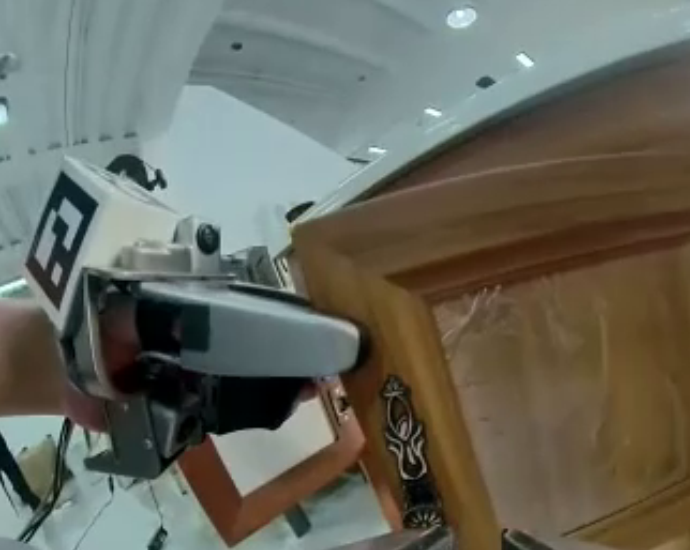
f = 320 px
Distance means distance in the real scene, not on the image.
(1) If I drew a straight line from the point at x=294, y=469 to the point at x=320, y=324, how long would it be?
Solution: 415 millimetres
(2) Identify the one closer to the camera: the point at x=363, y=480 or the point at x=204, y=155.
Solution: The point at x=363, y=480
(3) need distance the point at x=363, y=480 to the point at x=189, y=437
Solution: 1201 millimetres
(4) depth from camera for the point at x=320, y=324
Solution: 139 millimetres
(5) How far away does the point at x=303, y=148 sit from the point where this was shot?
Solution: 4992 millimetres
